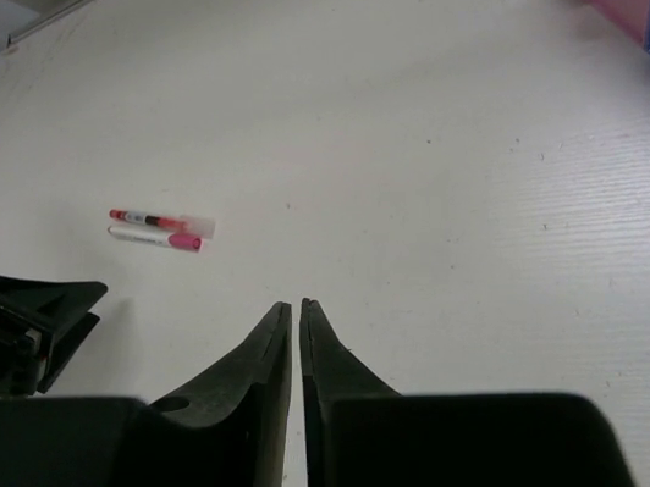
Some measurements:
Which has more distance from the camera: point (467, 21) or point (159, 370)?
point (159, 370)
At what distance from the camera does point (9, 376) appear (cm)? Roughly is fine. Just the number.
35
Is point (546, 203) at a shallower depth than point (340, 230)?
Yes.
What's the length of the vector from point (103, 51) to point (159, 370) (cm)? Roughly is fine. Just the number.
38
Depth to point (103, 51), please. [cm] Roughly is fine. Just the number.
56
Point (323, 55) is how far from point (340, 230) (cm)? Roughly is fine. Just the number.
15
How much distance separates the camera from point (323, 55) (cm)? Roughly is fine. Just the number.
40
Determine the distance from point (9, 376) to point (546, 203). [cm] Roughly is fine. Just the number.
40
